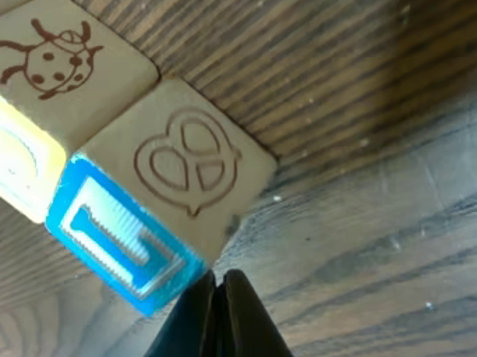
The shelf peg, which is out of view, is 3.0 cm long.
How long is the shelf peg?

The shelf peg is 3.0 cm long.

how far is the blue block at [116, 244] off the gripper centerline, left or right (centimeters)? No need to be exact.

2 centimeters to the left

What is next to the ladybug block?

A block with a pretzel-like design and a blue side is next to the ladybug block.

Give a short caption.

Two engraved wooden blocks on a wood-grain surface

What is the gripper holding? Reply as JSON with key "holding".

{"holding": null}

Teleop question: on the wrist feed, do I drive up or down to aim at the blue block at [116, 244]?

Up

